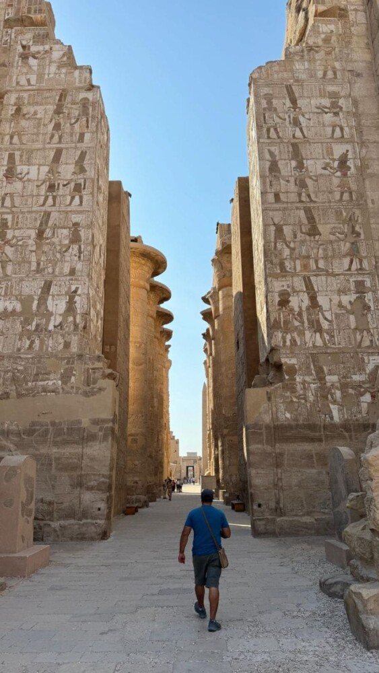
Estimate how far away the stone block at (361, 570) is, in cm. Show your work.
Edge pixels: (349, 568), (377, 577)
Real size: about 24.6 cm
Apparent size = sqrt((377 - 349)^2 + (577 - 568)^2) = 29 px
Focal length: about 480 px
Depth = focal length * real size / apparent size = 480 * 24.6 / 29 = 407.2 cm
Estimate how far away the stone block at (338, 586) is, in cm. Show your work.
Edge pixels: (319, 582), (354, 582)
Real size: about 31.8 cm
Apparent size = 354 - 319 = 35 px
Depth = focal length * real size / apparent size = 480 * 31.8 / 35 = 436.1 cm
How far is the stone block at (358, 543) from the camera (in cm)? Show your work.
Edge pixels: (353, 522), (367, 563)
Real size: about 36.5 cm
Apparent size = sqrt((367 - 353)^2 + (563 - 522)^2) = 43 px
Depth = focal length * real size / apparent size = 480 * 36.5 / 43 = 407.4 cm
